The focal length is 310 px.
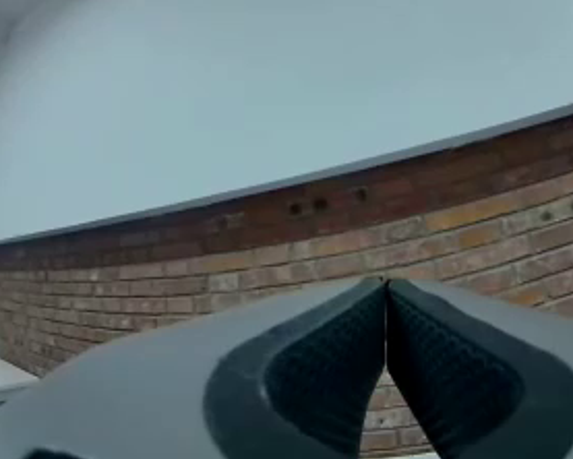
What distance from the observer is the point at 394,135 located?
63.3 centimetres

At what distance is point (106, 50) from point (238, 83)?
0.788 m

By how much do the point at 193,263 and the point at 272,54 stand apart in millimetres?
670

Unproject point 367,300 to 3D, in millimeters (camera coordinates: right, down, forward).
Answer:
(25, 24, 104)

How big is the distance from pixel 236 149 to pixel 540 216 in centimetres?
78.6

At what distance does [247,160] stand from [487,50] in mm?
656

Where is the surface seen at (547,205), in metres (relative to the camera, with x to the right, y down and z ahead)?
(0.615, -0.018, 0.593)

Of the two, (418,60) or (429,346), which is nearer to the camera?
(429,346)

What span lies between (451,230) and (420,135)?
10.14 inches

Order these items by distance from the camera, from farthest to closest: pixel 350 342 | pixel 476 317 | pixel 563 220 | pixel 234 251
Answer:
pixel 234 251
pixel 563 220
pixel 350 342
pixel 476 317

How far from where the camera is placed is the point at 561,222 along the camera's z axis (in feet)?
1.893

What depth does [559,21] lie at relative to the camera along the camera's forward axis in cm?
44.5

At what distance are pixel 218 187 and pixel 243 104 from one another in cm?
22.9

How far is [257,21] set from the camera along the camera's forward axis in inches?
32.42

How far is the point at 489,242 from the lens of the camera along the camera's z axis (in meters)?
0.659

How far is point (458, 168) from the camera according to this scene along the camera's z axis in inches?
27.24

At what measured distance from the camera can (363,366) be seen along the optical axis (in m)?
0.110

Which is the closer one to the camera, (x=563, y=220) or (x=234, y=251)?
(x=563, y=220)

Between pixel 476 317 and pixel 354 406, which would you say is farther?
pixel 354 406

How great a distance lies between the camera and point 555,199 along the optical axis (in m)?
0.582

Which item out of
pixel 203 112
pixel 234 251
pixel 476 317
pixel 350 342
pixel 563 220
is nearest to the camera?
pixel 476 317

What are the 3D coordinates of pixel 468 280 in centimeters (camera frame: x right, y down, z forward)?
(41.7, 14.3, 68.1)

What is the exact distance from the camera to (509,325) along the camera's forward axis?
71 millimetres
